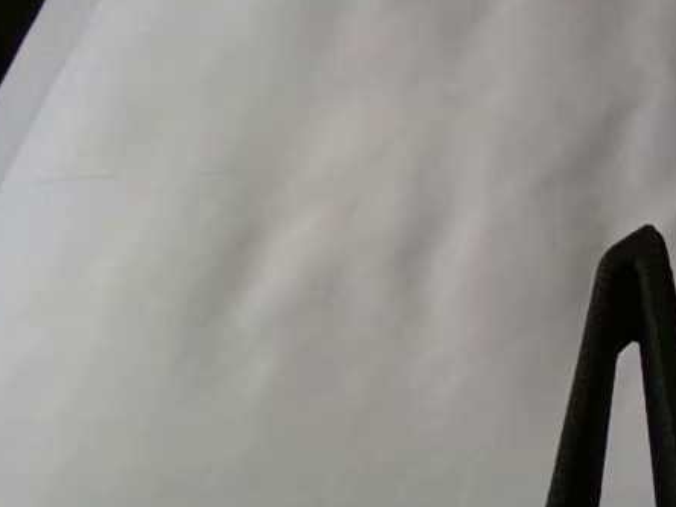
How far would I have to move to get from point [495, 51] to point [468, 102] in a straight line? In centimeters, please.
3.6
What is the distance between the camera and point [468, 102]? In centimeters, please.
40.8
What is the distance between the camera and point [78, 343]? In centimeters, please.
36.4
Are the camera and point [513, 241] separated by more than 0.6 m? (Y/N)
N.
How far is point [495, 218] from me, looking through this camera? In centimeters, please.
36.4
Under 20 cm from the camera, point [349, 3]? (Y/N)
N.
